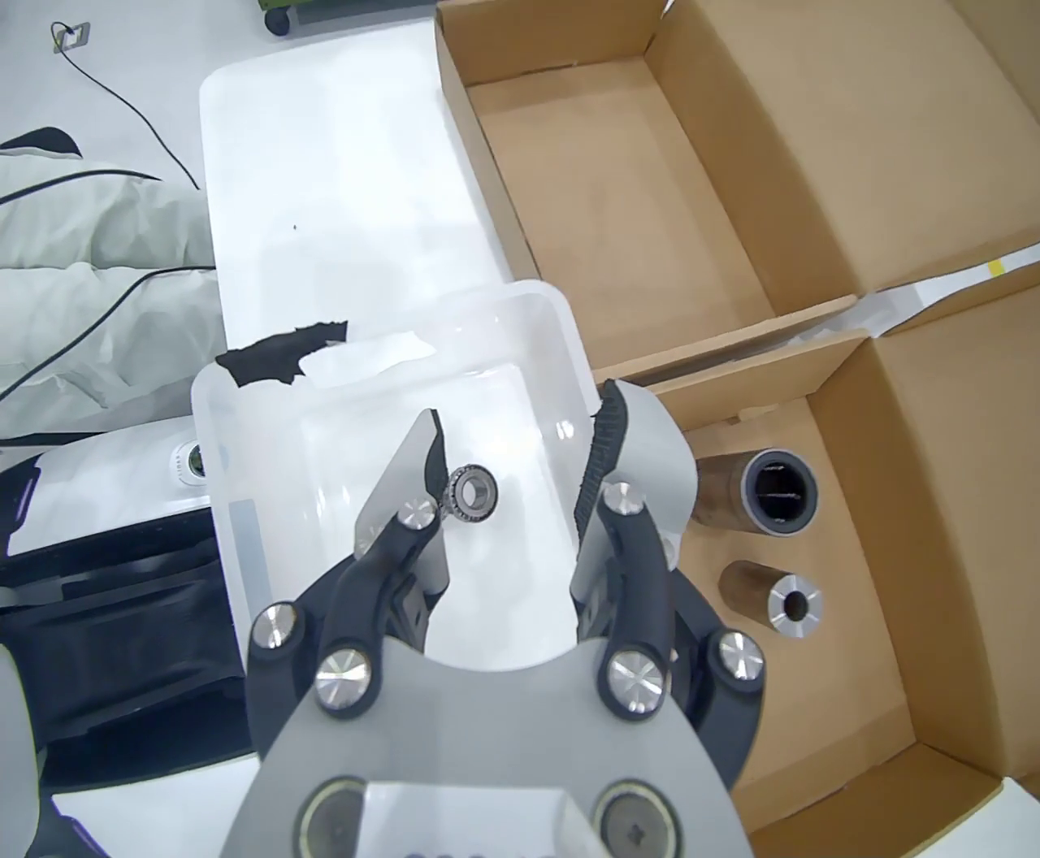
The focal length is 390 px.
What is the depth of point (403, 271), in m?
0.309
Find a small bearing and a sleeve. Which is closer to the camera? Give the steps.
Small bearing: pixel (473, 491), depth ≈ 27.0 cm
Sleeve: pixel (751, 496), depth ≈ 21.5 cm
Compare the depths: 21.5 < 27.0
Closer: sleeve
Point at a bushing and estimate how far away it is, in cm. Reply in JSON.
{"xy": [772, 597], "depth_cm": 22.3}
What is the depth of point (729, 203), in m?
0.322
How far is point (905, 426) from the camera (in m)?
0.231
